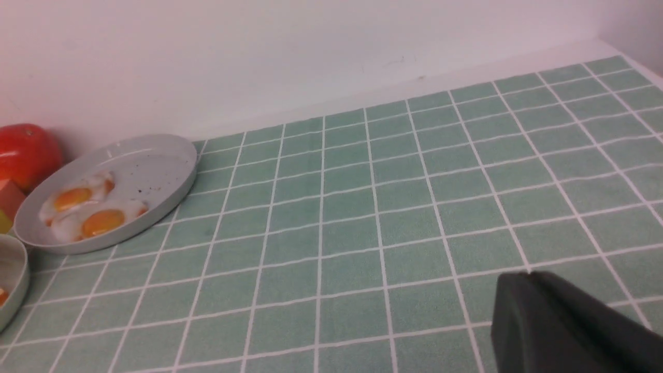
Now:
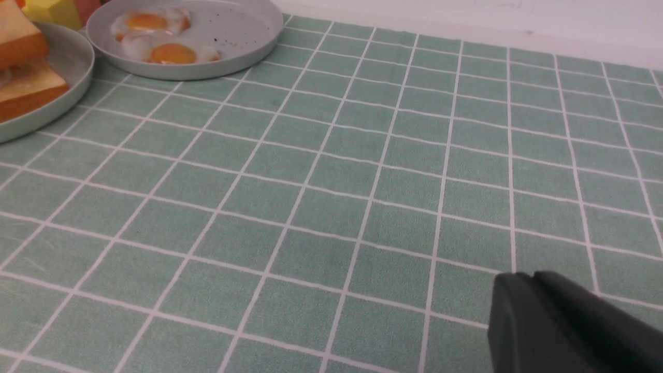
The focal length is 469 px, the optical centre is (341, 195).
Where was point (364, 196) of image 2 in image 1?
[311, 296]
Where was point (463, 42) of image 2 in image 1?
[365, 109]
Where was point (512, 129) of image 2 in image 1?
[429, 177]
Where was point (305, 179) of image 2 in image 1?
[252, 300]
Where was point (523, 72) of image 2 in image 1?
[425, 117]
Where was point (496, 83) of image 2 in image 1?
[404, 137]
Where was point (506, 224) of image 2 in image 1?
[448, 273]
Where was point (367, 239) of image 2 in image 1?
[324, 340]
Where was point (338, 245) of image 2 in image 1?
[298, 358]
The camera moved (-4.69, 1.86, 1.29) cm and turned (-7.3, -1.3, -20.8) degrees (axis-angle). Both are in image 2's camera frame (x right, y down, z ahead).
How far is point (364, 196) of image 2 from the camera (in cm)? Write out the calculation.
Match in image 1: (311, 296)
Lens distortion: small
Without the rotation = (311, 296) rotated by (7.3, 1.3, 20.8) degrees = (299, 221)
Disparity in x = 299 - 364 = -65 px
Pixels from centre = 299 - 341 = -42 px
Depth = (focal length * move right - pixels from centre * move ahead) / disparity = (469 * (-4.69) - (-42) * 1.29) / (-65) = (-2199.61 - (-54.18)) / (-65) = -2145.43 / (-65) = 33.0 cm
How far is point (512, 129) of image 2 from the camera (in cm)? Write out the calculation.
Match in image 1: (429, 177)
Lens distortion: small
Without the rotation = (429, 177) rotated by (7.3, 1.3, 20.8) degrees = (452, 153)
Disparity in x = 452 - 512 = -60 px
Pixels from centre = 452 - 341 = 111 px
Depth = (focal length * move right - pixels from centre * move ahead) / disparity = (469 * (-4.69) - 111 * 1.29) / (-60) = (-2199.61 - 143.19) / (-60) = -2342.8 / (-60) = 39.0 cm
